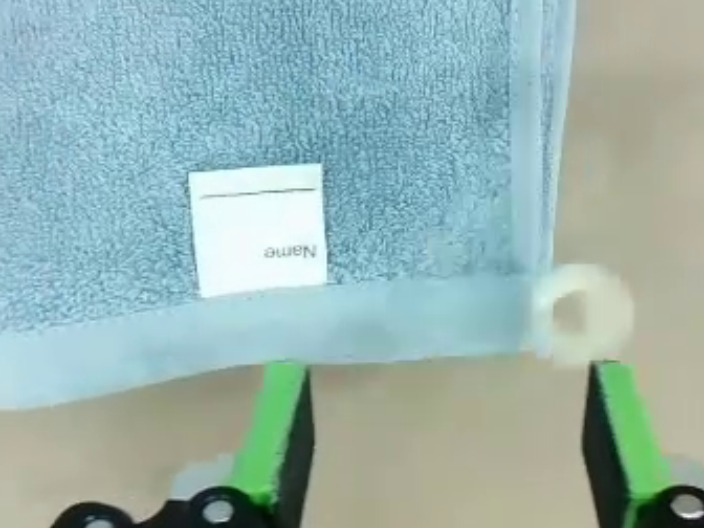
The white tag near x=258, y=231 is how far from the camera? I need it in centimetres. 19.2 centimetres
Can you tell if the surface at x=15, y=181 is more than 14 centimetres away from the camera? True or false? True
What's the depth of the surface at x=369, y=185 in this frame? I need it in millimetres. 190 millimetres
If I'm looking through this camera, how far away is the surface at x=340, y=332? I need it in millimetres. 205 millimetres
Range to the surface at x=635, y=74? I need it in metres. 0.189 metres
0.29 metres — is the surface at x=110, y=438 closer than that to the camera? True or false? True
